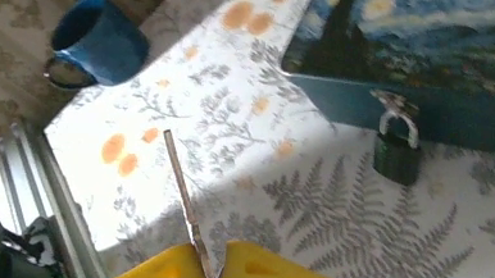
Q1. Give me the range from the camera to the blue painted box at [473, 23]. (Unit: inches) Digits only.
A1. 11.5

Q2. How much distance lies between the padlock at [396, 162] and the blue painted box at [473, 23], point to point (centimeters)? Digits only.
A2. 10.0

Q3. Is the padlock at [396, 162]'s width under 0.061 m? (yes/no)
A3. Yes.

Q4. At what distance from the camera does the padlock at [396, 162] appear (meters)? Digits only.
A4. 0.330

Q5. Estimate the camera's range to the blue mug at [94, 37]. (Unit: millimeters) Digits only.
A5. 563

